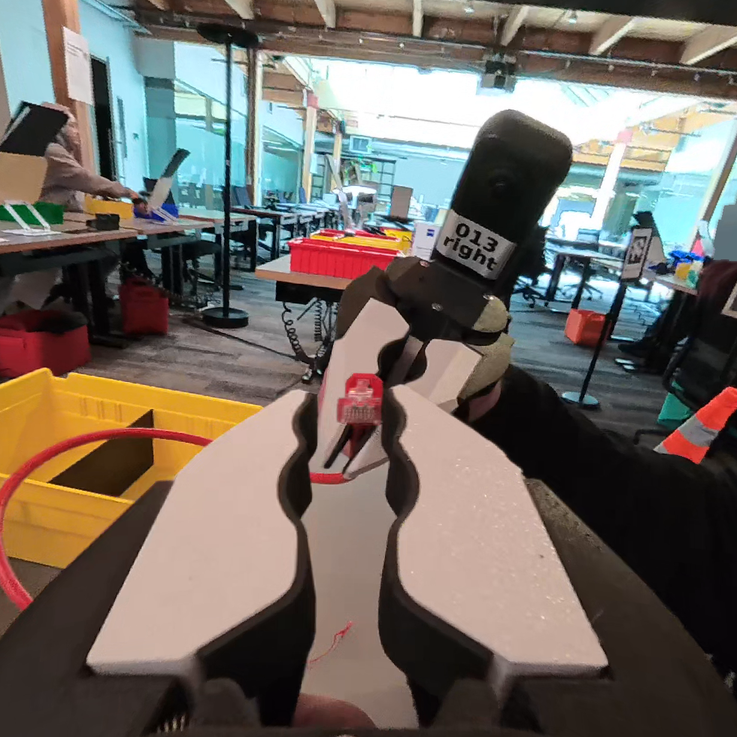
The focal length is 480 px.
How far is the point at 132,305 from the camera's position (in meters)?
3.40

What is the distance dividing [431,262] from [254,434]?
21.4cm

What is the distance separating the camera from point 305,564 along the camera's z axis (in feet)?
0.24

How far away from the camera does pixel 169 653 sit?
0.188ft

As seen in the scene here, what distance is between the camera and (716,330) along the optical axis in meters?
2.25

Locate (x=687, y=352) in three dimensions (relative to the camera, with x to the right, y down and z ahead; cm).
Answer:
(152.8, -3.8, 241.8)

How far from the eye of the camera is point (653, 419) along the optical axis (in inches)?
124.58

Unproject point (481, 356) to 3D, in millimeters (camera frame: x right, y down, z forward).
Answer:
(56, -3, 246)

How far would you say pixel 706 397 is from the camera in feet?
7.14

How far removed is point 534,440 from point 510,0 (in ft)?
14.59

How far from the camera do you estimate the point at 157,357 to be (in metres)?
3.06

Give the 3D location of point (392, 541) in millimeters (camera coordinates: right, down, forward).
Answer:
(4, 30, 77)

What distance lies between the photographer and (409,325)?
0.26 meters

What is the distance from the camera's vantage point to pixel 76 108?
4.01 meters
